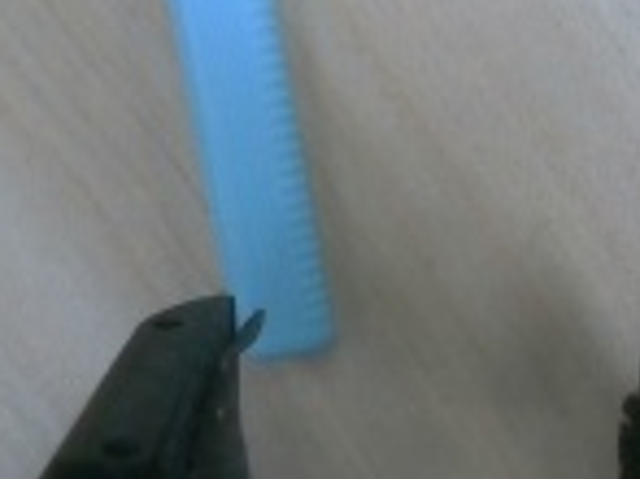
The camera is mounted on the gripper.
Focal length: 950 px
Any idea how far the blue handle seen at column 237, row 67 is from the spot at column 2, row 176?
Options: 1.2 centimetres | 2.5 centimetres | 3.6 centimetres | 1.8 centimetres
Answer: 3.6 centimetres
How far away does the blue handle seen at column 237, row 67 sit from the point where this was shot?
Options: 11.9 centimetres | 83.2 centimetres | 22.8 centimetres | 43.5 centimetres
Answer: 11.9 centimetres
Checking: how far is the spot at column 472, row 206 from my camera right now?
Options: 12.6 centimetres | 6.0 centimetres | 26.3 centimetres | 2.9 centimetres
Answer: 12.6 centimetres
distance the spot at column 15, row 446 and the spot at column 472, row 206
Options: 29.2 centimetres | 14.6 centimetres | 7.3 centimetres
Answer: 7.3 centimetres
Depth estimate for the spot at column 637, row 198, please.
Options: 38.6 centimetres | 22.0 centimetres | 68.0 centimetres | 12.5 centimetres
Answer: 12.5 centimetres
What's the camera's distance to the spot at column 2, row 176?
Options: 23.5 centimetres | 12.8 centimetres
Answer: 12.8 centimetres
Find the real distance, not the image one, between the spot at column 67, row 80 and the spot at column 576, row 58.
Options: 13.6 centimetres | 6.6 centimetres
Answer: 6.6 centimetres
